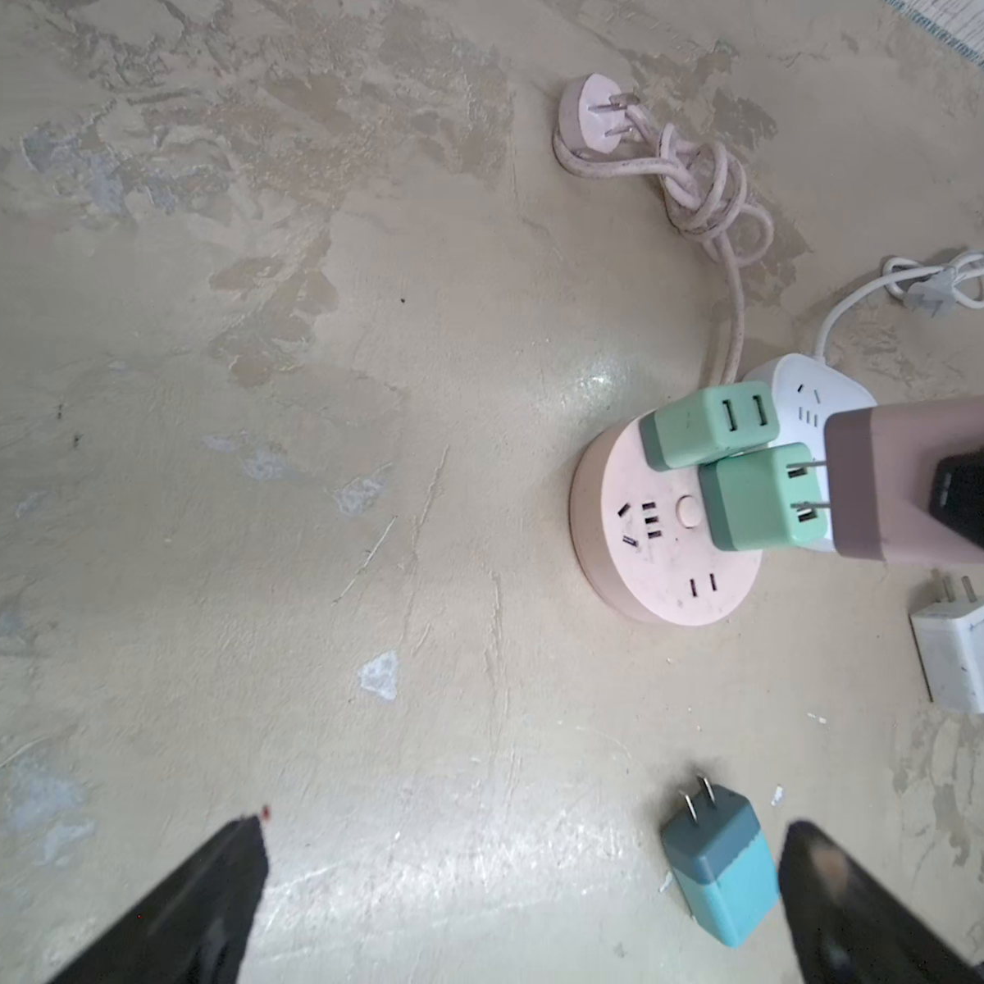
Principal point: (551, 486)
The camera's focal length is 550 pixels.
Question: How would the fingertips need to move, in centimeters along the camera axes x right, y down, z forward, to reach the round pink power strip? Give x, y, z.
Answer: (6.2, -1.1, 16.0)

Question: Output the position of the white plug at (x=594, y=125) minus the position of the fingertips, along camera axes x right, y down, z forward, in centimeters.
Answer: (3.9, -22.5, 19.9)

